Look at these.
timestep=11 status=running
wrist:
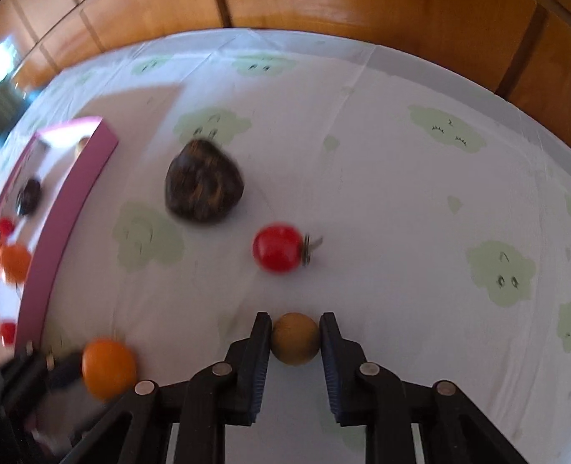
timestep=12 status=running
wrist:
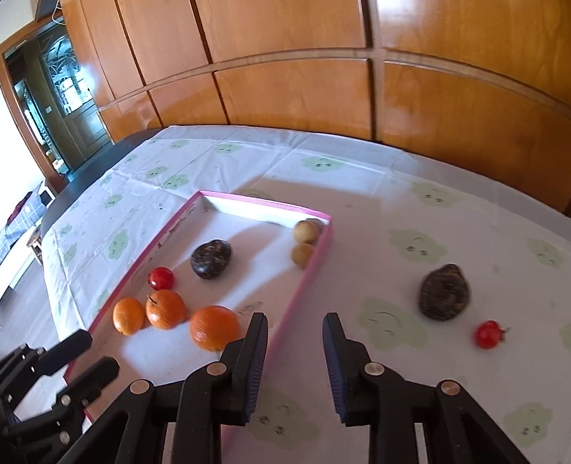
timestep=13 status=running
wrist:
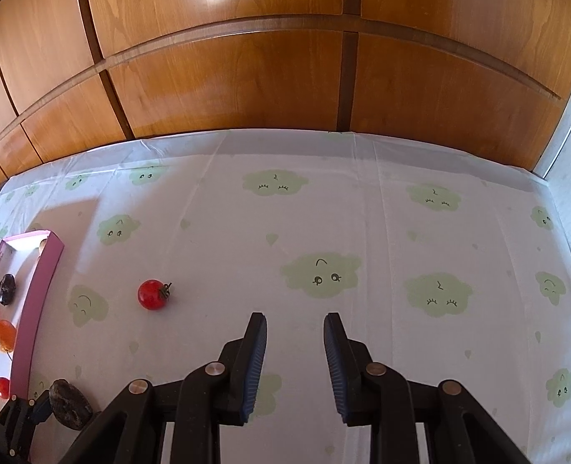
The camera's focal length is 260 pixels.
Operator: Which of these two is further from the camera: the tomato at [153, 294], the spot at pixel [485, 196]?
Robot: The spot at pixel [485, 196]
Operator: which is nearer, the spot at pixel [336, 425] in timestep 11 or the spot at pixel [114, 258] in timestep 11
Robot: The spot at pixel [336, 425] in timestep 11
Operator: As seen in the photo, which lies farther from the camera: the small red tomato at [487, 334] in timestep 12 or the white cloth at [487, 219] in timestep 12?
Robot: The white cloth
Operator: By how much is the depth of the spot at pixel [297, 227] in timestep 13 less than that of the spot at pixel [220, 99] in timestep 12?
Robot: 32.6 cm
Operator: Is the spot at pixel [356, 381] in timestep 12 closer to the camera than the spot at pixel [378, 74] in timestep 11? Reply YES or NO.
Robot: YES
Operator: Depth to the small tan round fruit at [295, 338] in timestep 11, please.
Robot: 9.8 cm
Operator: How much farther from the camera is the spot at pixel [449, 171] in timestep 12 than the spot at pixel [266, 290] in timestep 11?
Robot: 18.7 cm
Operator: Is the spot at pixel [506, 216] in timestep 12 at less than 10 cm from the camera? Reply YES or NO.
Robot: NO
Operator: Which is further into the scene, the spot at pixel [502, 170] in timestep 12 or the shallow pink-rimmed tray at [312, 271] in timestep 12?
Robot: The spot at pixel [502, 170] in timestep 12
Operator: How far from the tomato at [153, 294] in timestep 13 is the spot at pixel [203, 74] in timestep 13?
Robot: 30.1 cm
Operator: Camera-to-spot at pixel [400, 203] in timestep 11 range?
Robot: 14.4 cm
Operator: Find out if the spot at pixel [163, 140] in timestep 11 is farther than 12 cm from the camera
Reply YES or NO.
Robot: YES
